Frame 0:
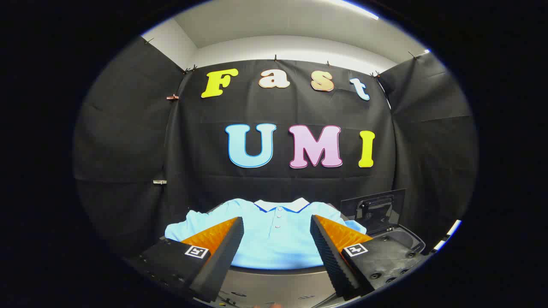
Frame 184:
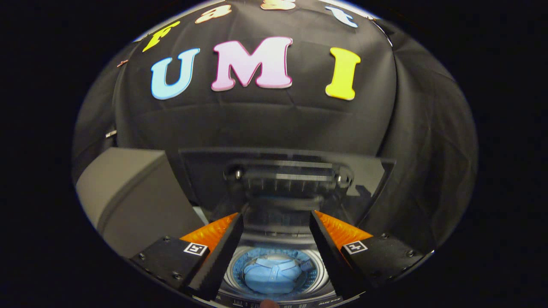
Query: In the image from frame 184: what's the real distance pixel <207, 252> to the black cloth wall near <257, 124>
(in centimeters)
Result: 61.2cm
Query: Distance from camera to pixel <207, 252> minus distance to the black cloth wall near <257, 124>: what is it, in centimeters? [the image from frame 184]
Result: -55.4cm
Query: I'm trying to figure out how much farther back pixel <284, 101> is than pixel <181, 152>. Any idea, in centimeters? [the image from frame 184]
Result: 36.2cm
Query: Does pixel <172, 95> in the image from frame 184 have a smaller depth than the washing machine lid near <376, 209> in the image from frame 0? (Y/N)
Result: N
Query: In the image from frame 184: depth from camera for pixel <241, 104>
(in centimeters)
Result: 55.9cm
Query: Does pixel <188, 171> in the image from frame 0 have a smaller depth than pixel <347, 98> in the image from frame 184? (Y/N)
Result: N
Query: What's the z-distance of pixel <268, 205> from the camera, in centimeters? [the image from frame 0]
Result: 38.2cm
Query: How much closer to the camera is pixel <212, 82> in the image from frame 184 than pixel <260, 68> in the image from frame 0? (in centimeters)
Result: 39.6cm
